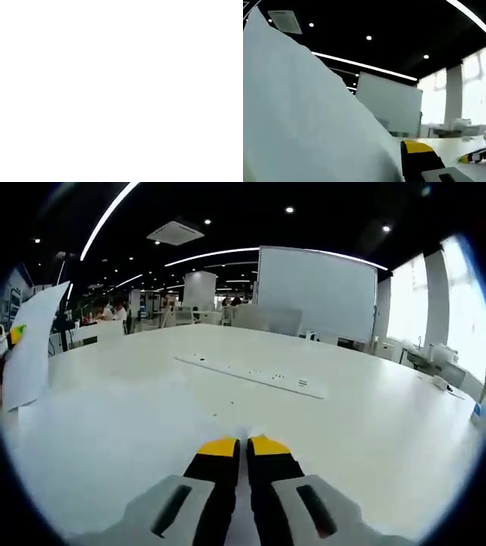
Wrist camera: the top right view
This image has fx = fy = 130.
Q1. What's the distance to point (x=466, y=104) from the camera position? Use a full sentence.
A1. In camera coordinates, point (x=466, y=104) has a depth of 218 centimetres.

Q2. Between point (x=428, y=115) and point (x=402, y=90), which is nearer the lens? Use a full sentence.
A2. Of point (x=428, y=115) and point (x=402, y=90), the one nearer the lens is point (x=402, y=90).

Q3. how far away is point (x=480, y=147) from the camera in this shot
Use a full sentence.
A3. The distance between the lens and point (x=480, y=147) is 50 centimetres.

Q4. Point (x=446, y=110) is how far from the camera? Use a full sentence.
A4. In this image, the depth of point (x=446, y=110) is roughly 282 centimetres.

